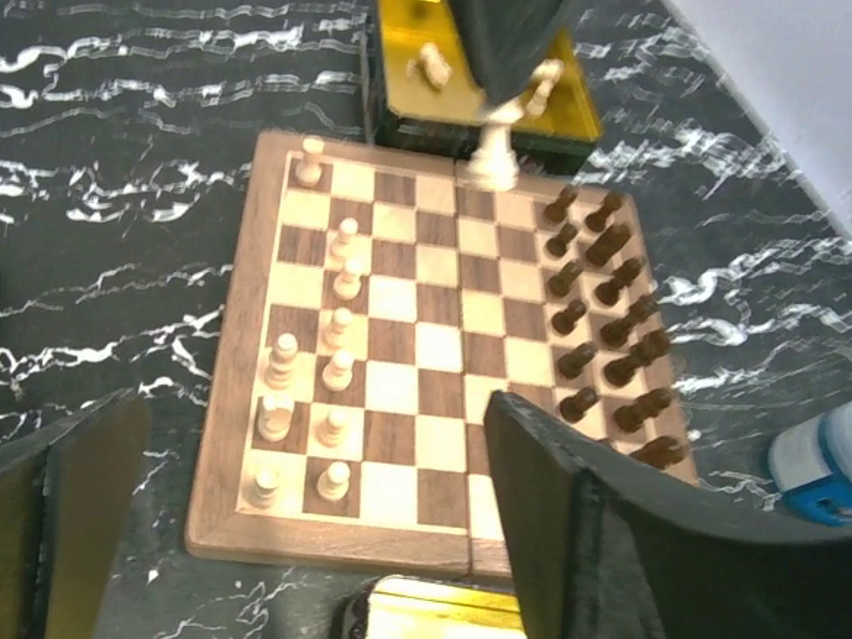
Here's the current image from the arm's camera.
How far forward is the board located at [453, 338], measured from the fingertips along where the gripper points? Around 16.3 centimetres
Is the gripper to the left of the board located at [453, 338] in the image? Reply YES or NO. YES
